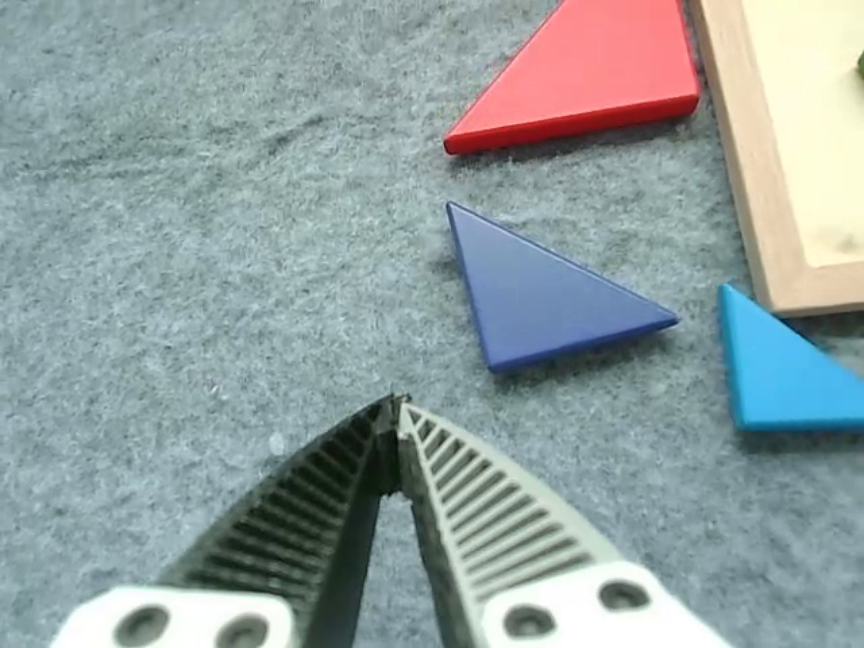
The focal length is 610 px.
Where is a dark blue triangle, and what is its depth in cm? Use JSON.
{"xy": [542, 307], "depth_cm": 14.9}
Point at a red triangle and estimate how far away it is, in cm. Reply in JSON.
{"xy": [608, 64], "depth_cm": 16.5}
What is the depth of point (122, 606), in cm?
7.3
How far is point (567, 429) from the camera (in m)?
0.15
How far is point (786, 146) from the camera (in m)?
0.15
